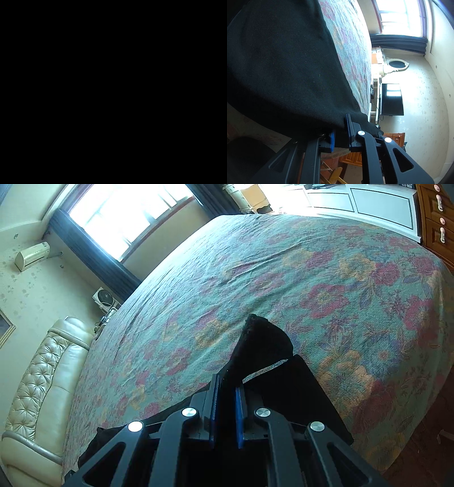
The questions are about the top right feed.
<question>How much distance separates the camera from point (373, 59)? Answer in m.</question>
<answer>~2.386 m.</answer>
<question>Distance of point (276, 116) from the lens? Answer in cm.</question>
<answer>~6.5 cm.</answer>
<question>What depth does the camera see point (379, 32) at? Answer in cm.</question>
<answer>~234.0 cm.</answer>
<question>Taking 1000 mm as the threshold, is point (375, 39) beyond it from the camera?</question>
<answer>Yes.</answer>
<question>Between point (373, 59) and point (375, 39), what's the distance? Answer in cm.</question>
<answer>~92.5 cm.</answer>
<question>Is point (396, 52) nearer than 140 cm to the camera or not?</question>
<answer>No.</answer>
